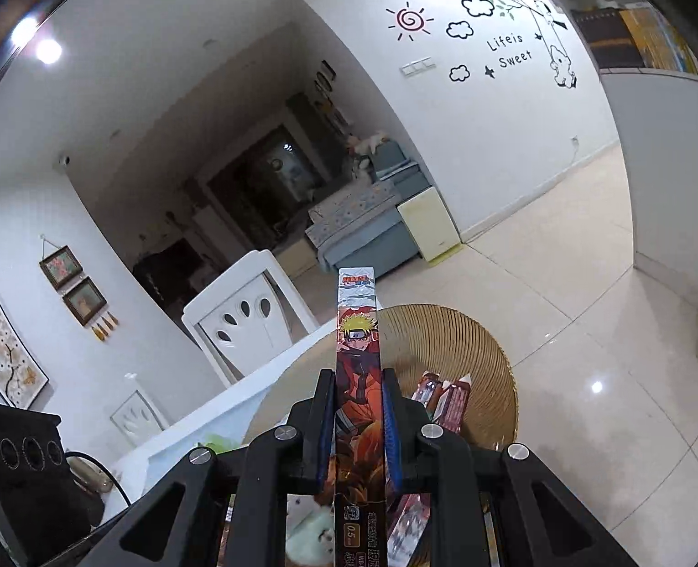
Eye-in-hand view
Q1. Give me the direct distance from point (559, 198) to the long Naruto pen box @ (358, 348). Give it in m. Use a full sentence.
A1. The 3D distance between point (559, 198) and the long Naruto pen box @ (358, 348) comes to 2.31 m.

Q2. Which sits further from the lens, the long Naruto pen box @ (358, 348) or point (544, 166)? Use a full sentence.
A2. Looking at point (544, 166) and the long Naruto pen box @ (358, 348), the one further back is point (544, 166).

Q3. What is the distance between the camera and point (492, 258) in m? Use a full sentence.
A3. From where the picture was taken, point (492, 258) is about 1.63 m away.

Q4. what depth is point (231, 202) at
Give it in m. Use a full sentence.
A4. In camera coordinates, point (231, 202) has a depth of 5.08 m.

Q5. What's the camera's distance to point (257, 136) in m? Use a full sentence.
A5. Seen from the camera, point (257, 136) lies at a depth of 4.64 m.

Q6. Of point (514, 263) and point (206, 200), which is a longer way from the camera? Use a full sentence.
A6. From the camera's viewpoint, the farther of point (514, 263) and point (206, 200) is point (206, 200).

